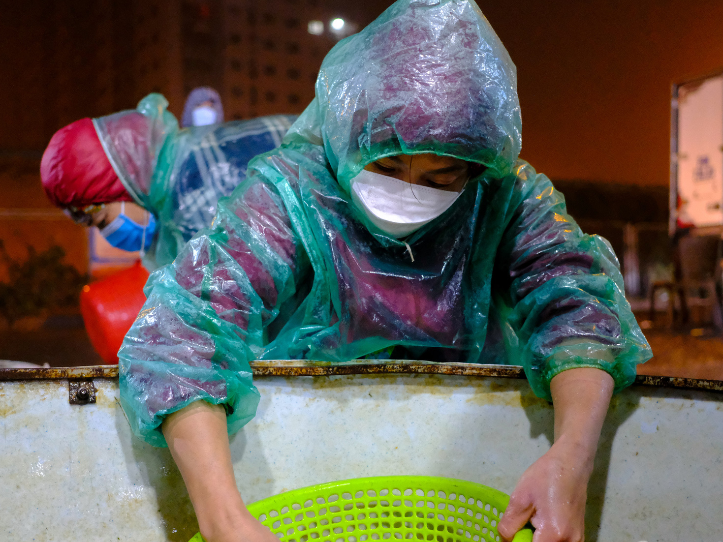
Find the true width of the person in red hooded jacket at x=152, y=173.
Approx. 1.3 feet.

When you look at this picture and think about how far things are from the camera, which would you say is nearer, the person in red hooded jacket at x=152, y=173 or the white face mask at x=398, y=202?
The white face mask.

